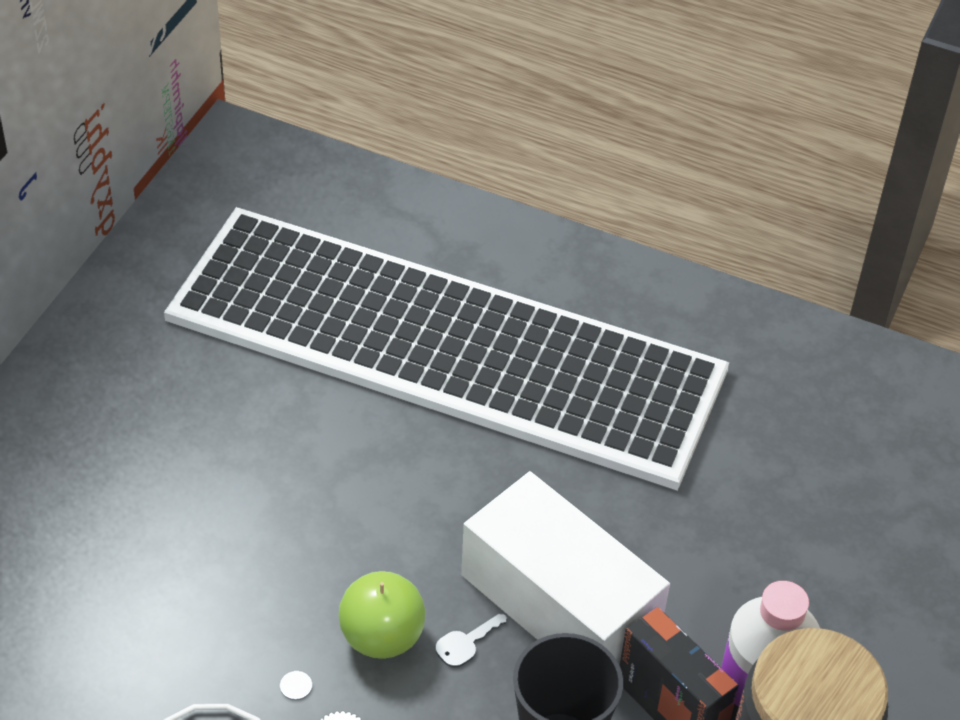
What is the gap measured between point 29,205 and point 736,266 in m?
1.38

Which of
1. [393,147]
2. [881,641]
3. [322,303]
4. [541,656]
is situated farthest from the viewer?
[393,147]

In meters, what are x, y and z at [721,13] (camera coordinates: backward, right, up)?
(-3.068, 0.372, 0.534)

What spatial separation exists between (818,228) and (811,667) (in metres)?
1.60

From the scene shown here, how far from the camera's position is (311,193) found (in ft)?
5.59

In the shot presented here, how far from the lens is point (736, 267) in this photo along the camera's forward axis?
2.71 meters

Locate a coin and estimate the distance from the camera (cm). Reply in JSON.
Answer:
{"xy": [296, 685], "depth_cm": 138.5}

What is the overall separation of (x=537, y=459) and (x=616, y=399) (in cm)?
7.9

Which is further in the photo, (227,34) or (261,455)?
(227,34)

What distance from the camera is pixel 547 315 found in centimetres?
160.0

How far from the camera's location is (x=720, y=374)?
156.9cm

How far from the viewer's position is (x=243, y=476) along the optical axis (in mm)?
1504

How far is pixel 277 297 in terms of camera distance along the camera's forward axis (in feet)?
5.26

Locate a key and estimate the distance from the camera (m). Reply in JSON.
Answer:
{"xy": [464, 643], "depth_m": 1.410}

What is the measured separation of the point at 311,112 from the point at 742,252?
2.163 feet

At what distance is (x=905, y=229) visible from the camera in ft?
7.98

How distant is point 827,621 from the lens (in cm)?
143.8

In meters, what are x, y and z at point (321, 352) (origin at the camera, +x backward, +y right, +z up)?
(-1.569, -0.125, 0.006)

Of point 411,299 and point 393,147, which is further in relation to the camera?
point 393,147
